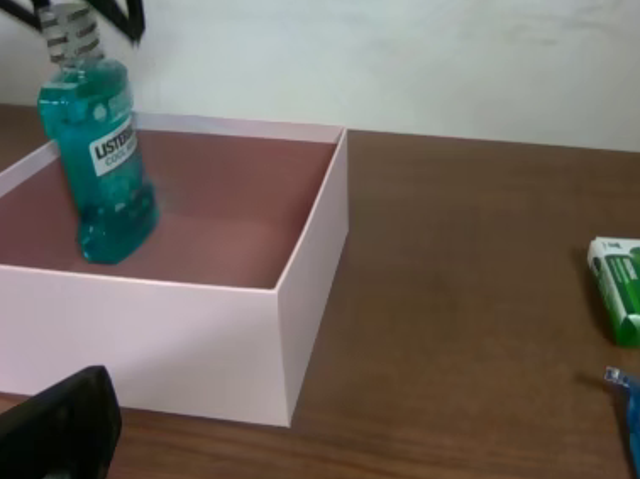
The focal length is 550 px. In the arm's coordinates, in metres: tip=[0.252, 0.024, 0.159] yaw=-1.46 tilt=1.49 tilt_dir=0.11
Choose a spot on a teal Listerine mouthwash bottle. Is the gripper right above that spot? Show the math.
Teal Listerine mouthwash bottle: pixel (100, 165)
Going straight down, the gripper lands: below the image
Error right in the image ≈ -0.182 m
Error up in the image ≈ 0.255 m
Image right, in the arm's axes = (cos(yaw), sin(yaw)) = (cos(-1.46), sin(-1.46)) = (0.111, -0.994)
Image up, in the arm's axes = (-sin(yaw), cos(yaw)) = (0.994, 0.111)
Move = error right × image right + error up × image up = -0.182 × (0.111, -0.994) + 0.255 × (0.994, 0.111) = (0.233, 0.209) m
Goal = tip + move = (0.252, 0.024) + (0.233, 0.209) = (0.485, 0.233) m
Length of the move = √(0.233² + 0.209²) = 0.313 m
Lined up (within 0.02 m)? 0.313 ≥ 0.02, so no
